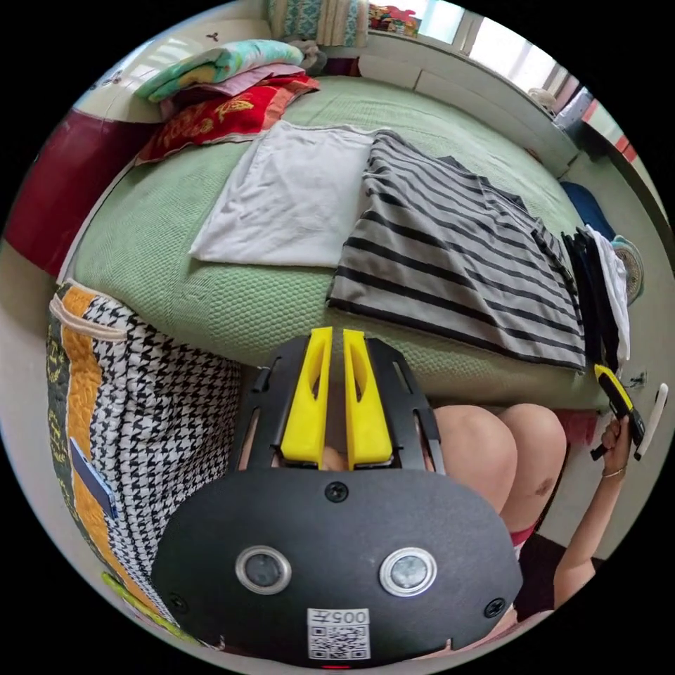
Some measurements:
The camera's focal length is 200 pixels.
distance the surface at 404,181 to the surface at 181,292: 39 centimetres
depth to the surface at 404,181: 25 centimetres
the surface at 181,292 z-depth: 23 centimetres
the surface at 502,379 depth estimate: 26 centimetres
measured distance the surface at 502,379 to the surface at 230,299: 43 centimetres
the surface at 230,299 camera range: 24 centimetres
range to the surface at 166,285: 22 centimetres
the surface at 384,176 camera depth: 24 centimetres
